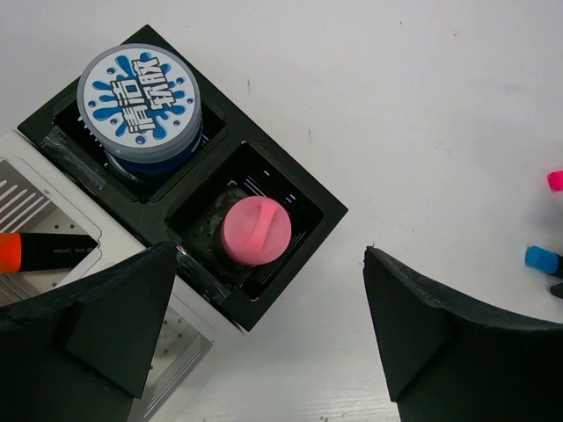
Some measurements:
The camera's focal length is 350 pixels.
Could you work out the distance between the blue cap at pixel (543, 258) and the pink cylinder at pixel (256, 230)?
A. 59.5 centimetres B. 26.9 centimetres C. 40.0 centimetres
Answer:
C.
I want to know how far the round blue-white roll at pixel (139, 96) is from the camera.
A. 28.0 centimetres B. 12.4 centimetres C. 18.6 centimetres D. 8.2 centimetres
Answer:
C.
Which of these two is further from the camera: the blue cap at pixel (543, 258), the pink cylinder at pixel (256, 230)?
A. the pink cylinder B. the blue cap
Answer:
B.
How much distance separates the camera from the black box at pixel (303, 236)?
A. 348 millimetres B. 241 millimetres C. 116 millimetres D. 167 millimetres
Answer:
B.
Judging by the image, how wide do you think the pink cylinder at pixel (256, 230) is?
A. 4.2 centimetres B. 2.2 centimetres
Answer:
A.
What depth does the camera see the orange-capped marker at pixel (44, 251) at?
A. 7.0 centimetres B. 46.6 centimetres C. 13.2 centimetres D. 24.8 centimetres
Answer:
D.
